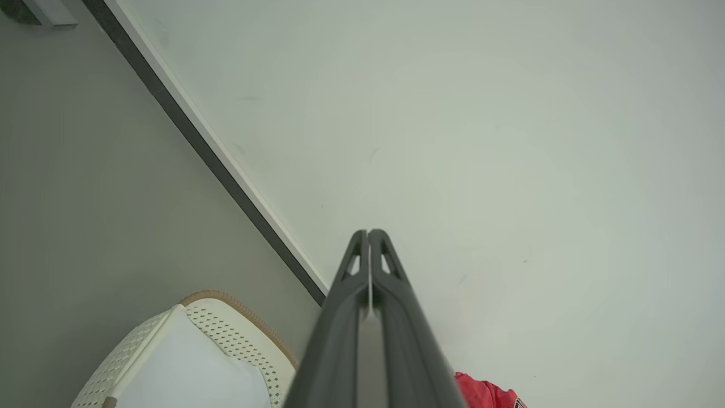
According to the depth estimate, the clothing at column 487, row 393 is 61cm from the camera.
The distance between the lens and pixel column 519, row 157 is 56cm.
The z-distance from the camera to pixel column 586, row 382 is 93cm.
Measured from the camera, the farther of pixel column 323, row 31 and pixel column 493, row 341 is pixel column 493, row 341.
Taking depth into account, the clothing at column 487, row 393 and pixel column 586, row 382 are 62cm apart.
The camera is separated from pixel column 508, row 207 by 62cm.
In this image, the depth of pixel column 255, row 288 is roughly 67cm.
